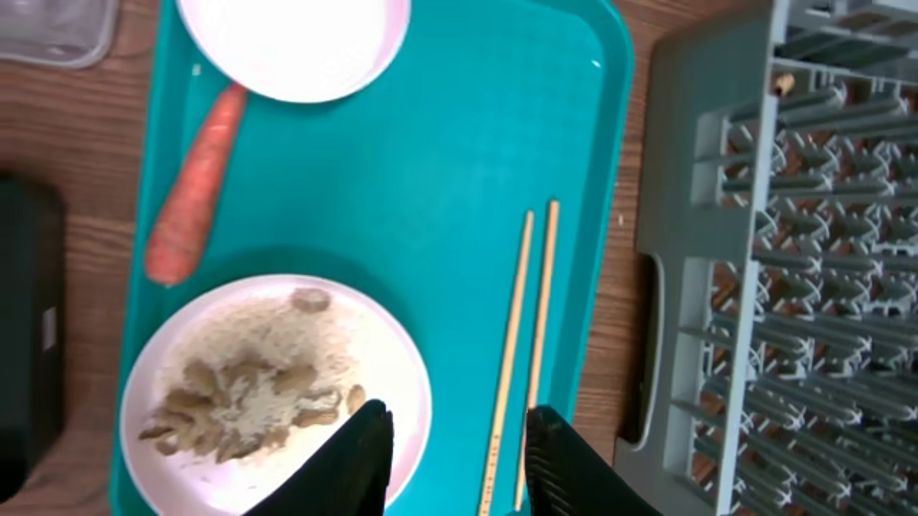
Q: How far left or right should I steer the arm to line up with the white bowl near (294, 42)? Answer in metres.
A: left: 0.100
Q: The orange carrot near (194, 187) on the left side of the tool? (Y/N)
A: Y.
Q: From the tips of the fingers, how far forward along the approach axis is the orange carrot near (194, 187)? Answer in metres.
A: 0.186
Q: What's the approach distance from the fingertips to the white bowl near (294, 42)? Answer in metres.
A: 0.238
